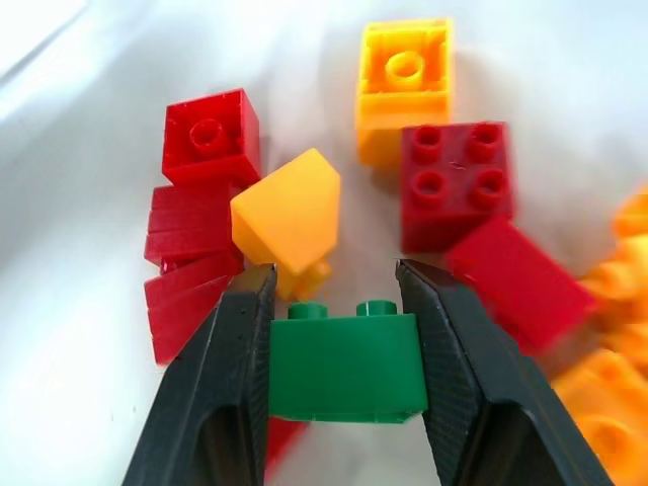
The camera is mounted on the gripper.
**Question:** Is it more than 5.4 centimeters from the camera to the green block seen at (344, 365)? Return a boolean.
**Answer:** True

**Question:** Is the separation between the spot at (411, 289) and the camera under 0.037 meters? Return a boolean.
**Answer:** False

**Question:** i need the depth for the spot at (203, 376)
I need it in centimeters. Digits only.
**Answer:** 6.3

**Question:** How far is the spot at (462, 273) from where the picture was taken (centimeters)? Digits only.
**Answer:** 10.1

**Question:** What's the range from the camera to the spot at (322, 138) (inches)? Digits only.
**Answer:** 5.9

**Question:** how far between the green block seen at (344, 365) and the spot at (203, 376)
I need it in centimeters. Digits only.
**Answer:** 2.9

